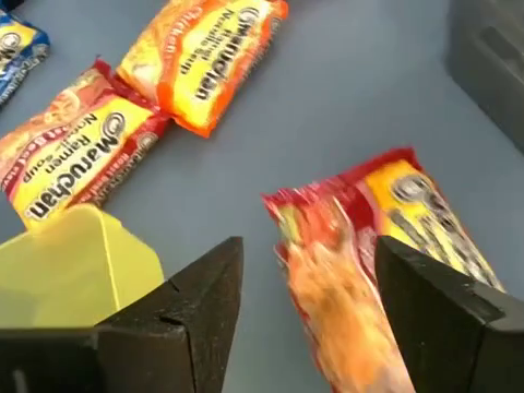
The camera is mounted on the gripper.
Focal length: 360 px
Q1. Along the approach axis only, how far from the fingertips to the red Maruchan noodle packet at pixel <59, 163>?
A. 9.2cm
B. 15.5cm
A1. B

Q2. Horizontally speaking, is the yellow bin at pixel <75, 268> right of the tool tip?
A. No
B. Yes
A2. A

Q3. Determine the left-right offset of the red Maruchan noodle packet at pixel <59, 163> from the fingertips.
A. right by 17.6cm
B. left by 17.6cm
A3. B

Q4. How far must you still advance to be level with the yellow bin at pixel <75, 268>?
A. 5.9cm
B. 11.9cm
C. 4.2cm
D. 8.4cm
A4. B

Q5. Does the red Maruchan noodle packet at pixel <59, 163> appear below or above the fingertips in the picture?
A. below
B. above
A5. B

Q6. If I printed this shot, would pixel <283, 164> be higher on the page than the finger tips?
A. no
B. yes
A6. B

